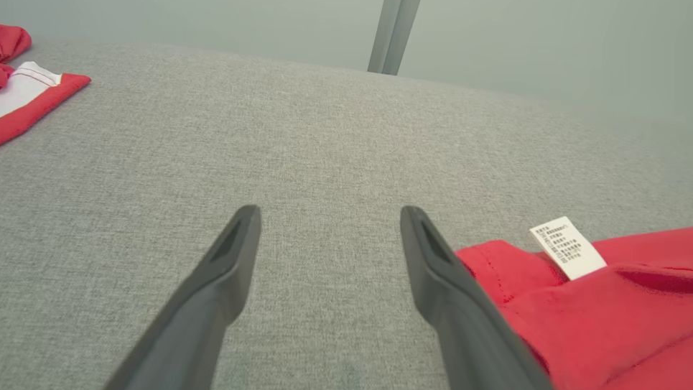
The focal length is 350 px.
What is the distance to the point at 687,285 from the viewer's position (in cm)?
20.3

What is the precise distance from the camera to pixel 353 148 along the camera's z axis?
261mm

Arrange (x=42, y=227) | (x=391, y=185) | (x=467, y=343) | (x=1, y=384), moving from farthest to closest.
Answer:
1. (x=391, y=185)
2. (x=42, y=227)
3. (x=1, y=384)
4. (x=467, y=343)

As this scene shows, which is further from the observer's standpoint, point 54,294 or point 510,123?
point 510,123

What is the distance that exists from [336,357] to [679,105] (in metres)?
1.140

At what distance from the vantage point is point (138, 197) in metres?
0.186

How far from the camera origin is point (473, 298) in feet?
0.245

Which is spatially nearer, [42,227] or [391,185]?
[42,227]

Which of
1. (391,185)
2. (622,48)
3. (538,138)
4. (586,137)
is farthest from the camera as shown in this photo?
(622,48)

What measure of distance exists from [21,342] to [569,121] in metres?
0.488

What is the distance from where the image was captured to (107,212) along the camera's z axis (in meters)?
0.175

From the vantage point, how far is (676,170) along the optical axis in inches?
14.18

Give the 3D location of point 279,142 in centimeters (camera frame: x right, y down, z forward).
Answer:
(-4.8, -3.8, 24.8)

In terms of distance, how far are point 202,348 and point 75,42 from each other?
40.6cm

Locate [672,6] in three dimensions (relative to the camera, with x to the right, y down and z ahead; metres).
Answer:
(0.658, -0.382, 0.721)

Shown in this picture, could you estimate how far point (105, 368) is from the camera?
127 millimetres

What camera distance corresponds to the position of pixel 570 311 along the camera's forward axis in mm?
182

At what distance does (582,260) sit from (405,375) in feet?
0.377

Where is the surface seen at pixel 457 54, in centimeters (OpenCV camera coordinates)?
(22.8, -28.9, 73.9)

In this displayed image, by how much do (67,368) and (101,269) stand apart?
0.144 feet

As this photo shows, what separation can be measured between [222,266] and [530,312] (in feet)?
0.509

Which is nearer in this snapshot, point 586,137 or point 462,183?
point 462,183

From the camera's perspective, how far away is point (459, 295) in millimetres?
76
